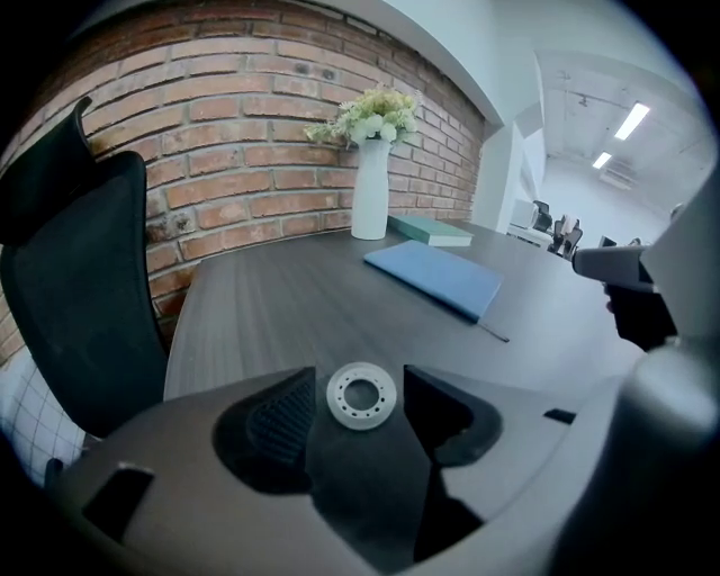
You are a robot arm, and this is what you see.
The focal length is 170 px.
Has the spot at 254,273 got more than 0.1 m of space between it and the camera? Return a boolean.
True
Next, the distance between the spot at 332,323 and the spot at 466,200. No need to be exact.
115 cm
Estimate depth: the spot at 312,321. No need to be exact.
18 cm
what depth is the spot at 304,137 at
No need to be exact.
32 cm
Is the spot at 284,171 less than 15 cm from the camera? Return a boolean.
False
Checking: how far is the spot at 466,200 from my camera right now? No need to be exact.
89 cm
